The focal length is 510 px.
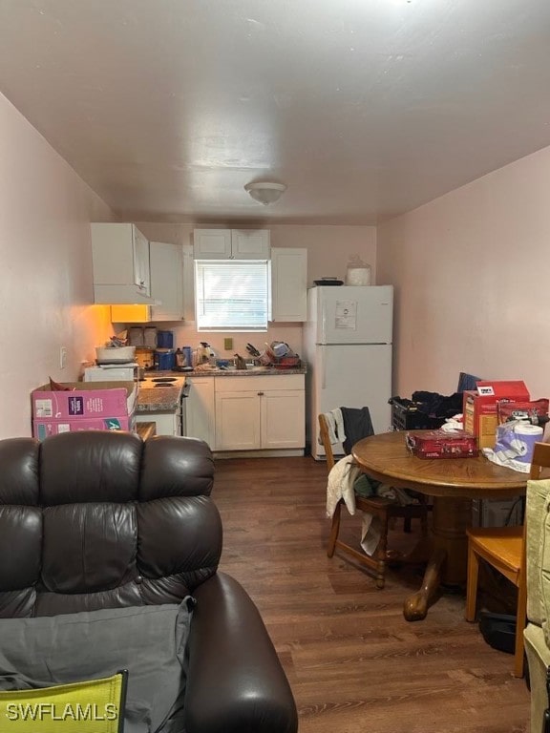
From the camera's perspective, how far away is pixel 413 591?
2.65m

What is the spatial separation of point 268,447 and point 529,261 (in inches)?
114

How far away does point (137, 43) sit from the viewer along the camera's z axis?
1689mm

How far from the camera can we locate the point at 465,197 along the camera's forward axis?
11.7ft

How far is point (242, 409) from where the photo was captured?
4844 millimetres

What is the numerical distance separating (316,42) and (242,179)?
1.82m

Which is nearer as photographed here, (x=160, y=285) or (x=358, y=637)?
(x=358, y=637)

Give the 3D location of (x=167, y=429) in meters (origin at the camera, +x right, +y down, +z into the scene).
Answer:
(-0.70, 0.41, 3.32)

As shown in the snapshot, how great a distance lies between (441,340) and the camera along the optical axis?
13.1 ft

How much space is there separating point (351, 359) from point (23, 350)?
119 inches

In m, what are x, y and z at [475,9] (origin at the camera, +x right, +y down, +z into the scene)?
(0.59, -1.06, 1.50)

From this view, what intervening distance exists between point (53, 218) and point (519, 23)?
91.7 inches

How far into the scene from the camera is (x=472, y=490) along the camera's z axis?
212 centimetres

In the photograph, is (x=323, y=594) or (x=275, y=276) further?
(x=275, y=276)

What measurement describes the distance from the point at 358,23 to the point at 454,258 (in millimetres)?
2428

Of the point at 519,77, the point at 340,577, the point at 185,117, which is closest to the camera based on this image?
the point at 519,77

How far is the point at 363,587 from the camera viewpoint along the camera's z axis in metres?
2.67

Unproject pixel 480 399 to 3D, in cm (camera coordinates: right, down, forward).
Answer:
(104, 17, 257)

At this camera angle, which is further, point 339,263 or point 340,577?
point 339,263

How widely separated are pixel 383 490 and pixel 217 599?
155 cm

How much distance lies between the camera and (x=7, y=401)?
84.4 inches

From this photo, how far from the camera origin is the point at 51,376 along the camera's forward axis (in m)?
2.76

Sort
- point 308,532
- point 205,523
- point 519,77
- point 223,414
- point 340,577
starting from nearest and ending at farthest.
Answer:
1. point 205,523
2. point 519,77
3. point 340,577
4. point 308,532
5. point 223,414
